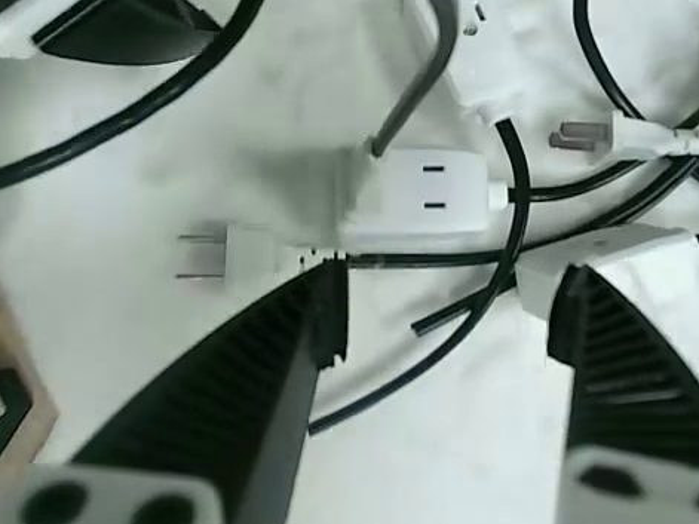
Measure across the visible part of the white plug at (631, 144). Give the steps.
Actual size ≈ 1.3 cm
Edges: (629, 159), (636, 119)
Apparent size = √((636 − 629)² + (159 − 119)²) = 41 px
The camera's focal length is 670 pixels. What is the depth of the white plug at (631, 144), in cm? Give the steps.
Distance = focal length × actual size ÷ apparent size = 670 × 1.3 ÷ 41 = 21.2 cm
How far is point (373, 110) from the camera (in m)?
0.23
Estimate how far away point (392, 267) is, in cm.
21.8
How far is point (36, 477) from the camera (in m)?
0.07
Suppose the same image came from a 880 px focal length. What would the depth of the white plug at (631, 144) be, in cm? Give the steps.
Distance = focal length × actual size ÷ apparent size = 880 × 1.3 ÷ 41 = 27.9 cm
